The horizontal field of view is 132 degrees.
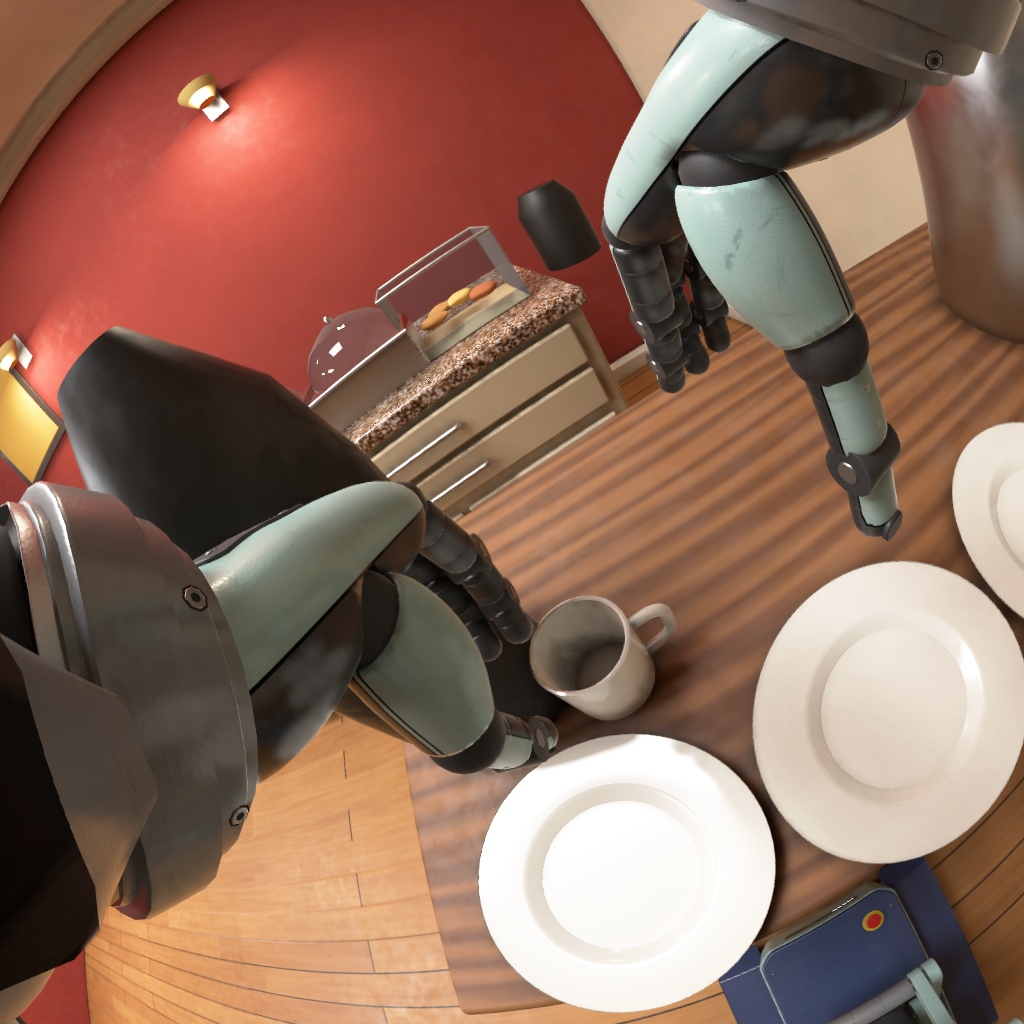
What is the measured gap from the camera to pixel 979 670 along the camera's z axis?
198 millimetres

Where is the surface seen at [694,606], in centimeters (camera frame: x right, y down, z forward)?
(18.2, 9.4, 41.1)

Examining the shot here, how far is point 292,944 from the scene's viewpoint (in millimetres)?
1042

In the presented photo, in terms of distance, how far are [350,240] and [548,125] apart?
3.390 ft

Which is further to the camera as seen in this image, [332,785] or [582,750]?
[332,785]

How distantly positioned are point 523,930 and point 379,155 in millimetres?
2245

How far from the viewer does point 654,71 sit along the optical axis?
1.183 meters

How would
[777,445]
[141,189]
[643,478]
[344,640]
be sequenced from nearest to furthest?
[344,640]
[777,445]
[643,478]
[141,189]

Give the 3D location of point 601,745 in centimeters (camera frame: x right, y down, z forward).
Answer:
(8.0, 20.8, 35.3)

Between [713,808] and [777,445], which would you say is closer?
[713,808]

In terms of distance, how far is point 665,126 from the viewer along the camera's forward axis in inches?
2.44

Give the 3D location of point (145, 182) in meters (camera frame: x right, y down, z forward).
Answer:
(-1.607, -1.445, 1.072)

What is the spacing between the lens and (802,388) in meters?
0.497

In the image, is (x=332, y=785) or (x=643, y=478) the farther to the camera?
(x=332, y=785)

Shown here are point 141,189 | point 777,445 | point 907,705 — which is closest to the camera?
point 907,705

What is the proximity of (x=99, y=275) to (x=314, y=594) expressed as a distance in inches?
97.93

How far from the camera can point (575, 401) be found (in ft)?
3.774

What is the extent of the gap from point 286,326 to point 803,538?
2.072 metres

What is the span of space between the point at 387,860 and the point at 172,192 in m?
2.829

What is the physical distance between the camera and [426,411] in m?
1.079

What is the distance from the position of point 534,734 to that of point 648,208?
0.157 m

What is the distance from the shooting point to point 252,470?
19.9 centimetres

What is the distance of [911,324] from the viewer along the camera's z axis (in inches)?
17.30
